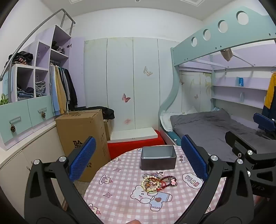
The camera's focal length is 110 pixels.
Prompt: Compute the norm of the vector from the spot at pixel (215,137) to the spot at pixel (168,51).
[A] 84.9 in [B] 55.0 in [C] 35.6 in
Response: B

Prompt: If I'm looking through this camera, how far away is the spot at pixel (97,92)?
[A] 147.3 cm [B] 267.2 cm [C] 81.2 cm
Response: A

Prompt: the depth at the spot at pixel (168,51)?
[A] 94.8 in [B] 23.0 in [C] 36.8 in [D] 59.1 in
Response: D

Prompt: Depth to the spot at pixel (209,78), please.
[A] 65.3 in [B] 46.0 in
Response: A

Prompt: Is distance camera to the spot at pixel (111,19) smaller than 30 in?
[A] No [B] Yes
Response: A

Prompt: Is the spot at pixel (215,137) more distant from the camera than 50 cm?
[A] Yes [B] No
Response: A

